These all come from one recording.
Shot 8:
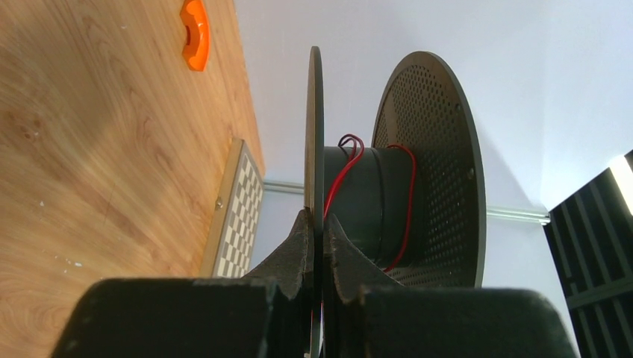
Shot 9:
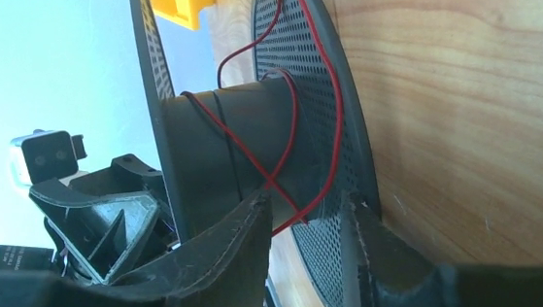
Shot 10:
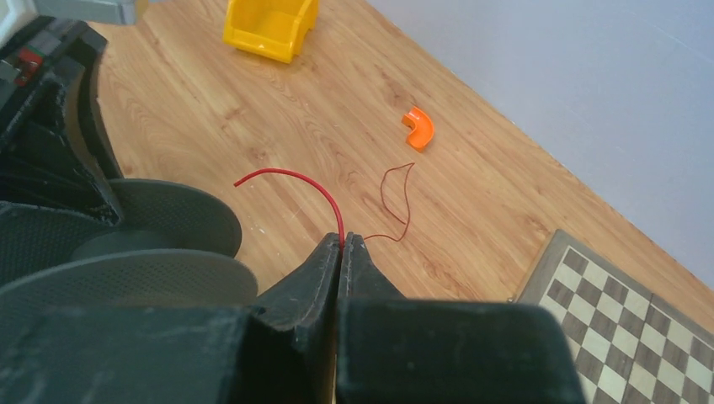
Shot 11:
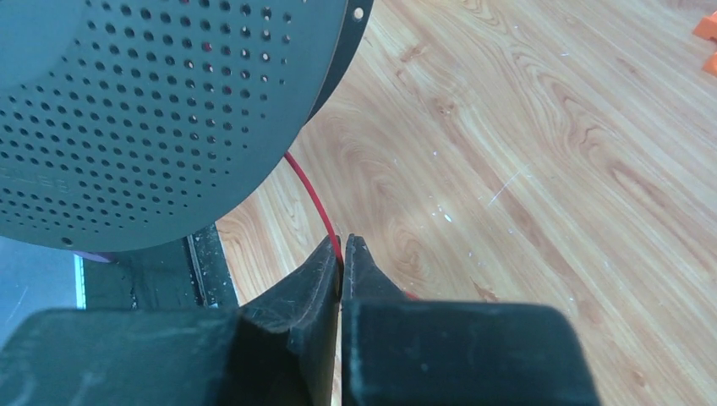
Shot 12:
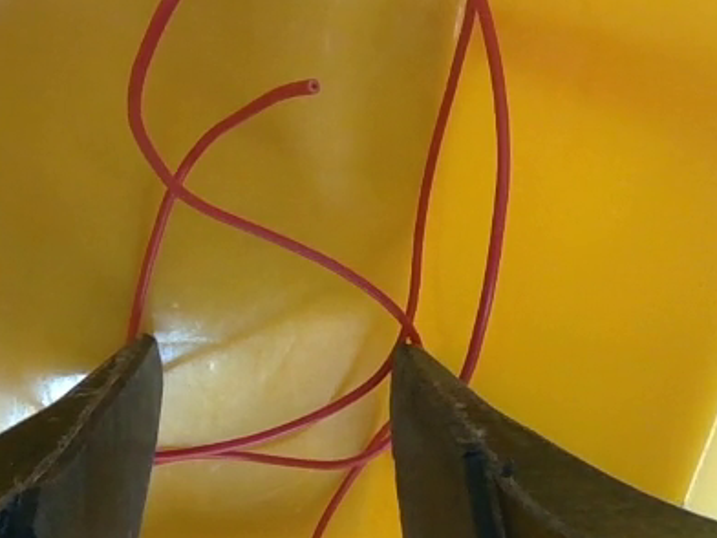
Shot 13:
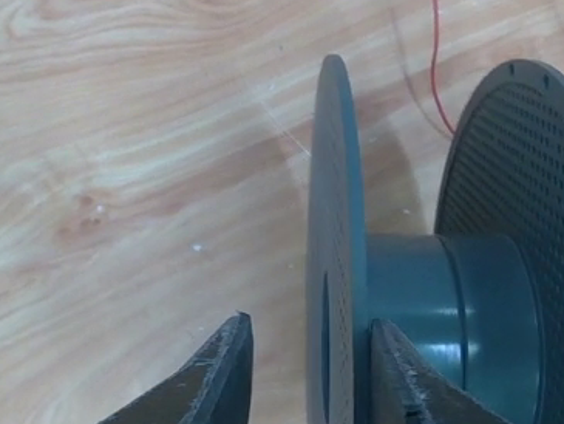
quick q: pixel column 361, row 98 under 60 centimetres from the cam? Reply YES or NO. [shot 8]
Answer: NO
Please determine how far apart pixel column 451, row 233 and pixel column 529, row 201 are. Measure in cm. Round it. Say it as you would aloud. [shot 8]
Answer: one hundred six centimetres
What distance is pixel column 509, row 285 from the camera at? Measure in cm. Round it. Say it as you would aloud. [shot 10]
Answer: forty-eight centimetres
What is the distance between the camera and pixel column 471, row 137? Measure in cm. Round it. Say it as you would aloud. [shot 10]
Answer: sixty-three centimetres
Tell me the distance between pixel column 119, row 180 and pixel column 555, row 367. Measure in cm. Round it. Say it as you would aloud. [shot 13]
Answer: twenty-three centimetres
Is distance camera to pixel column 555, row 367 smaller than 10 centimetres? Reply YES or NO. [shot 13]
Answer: NO
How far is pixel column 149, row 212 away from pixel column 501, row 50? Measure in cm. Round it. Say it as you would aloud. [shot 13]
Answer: twenty centimetres
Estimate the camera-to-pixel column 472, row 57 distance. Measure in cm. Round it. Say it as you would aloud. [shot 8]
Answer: sixty-two centimetres
